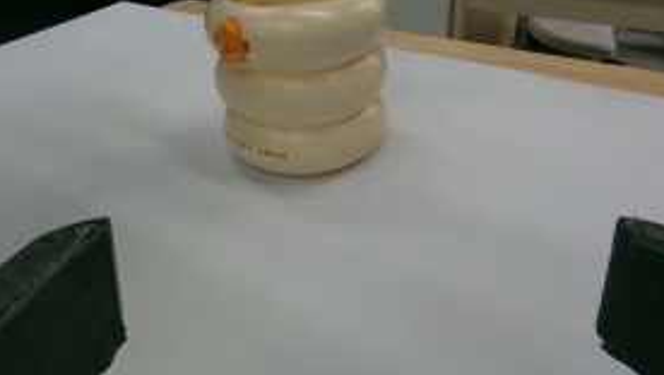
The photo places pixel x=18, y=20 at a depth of 114.5 cm.
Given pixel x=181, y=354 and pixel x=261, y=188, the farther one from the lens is pixel x=261, y=188.
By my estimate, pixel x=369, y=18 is 27.8 cm from the camera.
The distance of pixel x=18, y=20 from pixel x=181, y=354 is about 121.4 cm.
